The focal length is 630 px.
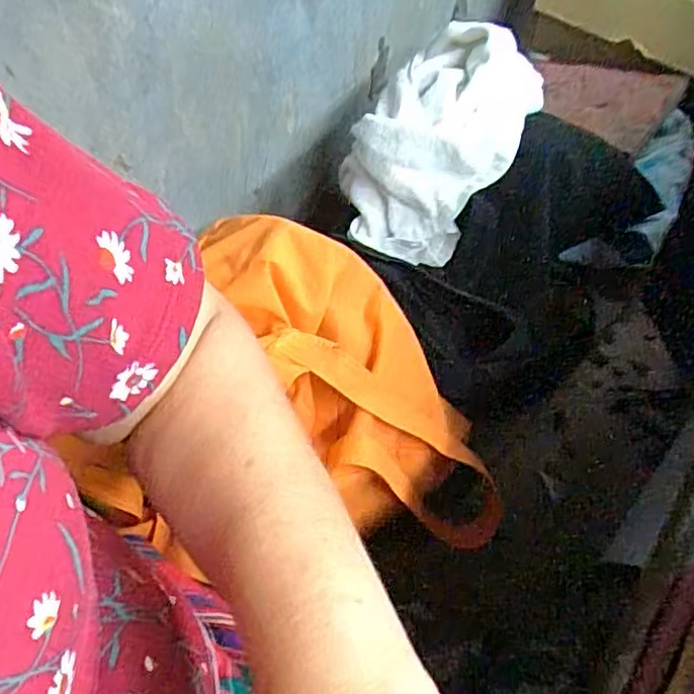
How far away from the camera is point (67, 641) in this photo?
20.2 cm

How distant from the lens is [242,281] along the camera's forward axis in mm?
430

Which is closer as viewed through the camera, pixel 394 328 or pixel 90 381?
pixel 90 381

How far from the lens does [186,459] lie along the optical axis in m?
0.26

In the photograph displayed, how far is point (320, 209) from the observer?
654mm

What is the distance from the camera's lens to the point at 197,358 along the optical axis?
27.9 cm

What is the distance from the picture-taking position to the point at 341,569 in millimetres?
220

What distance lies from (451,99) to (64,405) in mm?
488

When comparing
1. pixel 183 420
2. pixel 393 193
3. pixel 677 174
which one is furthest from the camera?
pixel 677 174

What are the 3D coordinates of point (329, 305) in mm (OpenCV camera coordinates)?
(-12, -30, 446)

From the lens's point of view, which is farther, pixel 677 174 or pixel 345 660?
pixel 677 174

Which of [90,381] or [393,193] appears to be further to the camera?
[393,193]

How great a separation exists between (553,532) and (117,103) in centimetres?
72.4

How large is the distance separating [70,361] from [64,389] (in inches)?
0.55

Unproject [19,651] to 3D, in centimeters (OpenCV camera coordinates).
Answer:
(-9.3, 8.7, 18.1)

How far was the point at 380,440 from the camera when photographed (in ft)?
1.47

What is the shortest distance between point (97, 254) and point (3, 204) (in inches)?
1.59

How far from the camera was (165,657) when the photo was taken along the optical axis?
289 millimetres

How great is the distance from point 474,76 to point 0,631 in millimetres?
564

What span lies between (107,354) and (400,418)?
257 millimetres

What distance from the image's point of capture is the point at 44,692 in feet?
0.62

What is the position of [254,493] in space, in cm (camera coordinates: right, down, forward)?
(-3.5, 5.5, 23.9)

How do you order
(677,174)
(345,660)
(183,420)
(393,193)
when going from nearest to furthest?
(345,660), (183,420), (393,193), (677,174)
